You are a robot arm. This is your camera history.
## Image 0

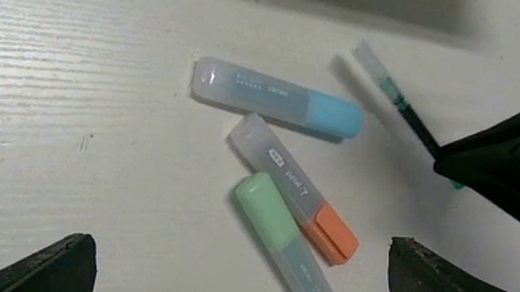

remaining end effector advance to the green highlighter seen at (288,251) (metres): 0.090
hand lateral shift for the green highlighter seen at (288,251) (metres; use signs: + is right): +0.023
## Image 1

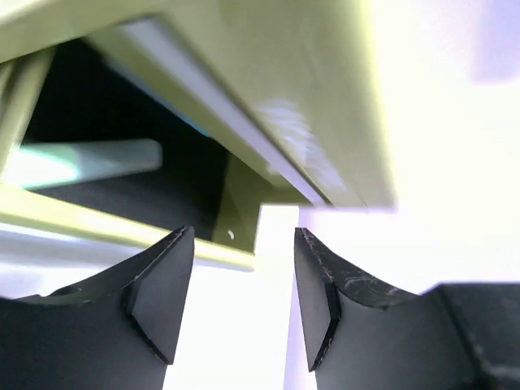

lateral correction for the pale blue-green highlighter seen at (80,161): left
